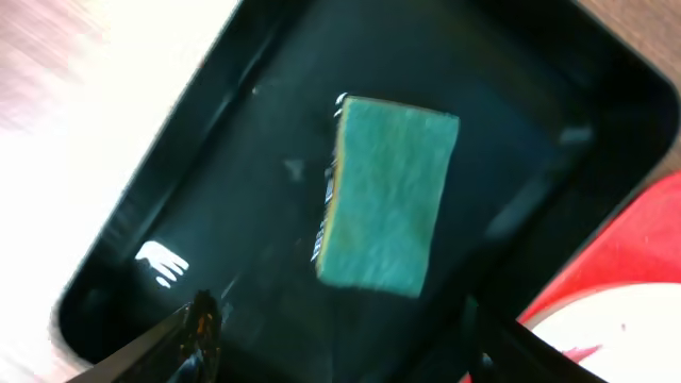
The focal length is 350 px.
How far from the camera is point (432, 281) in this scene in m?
0.203

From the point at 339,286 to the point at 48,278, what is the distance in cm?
17.5

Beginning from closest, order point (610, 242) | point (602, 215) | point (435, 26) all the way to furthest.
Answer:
point (602, 215), point (435, 26), point (610, 242)

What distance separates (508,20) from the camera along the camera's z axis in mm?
169

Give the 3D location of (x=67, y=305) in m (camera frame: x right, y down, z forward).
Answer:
(-0.138, 0.057, 0.172)

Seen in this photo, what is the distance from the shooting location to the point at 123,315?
0.205m

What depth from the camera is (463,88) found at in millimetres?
184

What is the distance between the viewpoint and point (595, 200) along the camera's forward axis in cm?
16.2

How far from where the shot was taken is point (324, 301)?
0.206m

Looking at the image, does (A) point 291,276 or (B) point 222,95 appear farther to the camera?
(A) point 291,276

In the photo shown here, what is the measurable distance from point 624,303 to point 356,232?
0.546ft

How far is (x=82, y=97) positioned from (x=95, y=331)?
0.420 feet

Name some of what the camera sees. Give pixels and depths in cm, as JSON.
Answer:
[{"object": "sponge", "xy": [388, 197], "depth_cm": 16.2}]

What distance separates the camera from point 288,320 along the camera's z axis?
209 millimetres

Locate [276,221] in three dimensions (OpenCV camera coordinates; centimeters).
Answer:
(-3.7, 1.7, 19.8)

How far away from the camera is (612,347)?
20.4 cm

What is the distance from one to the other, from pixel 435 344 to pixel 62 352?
233 millimetres

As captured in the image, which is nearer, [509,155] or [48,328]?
[509,155]
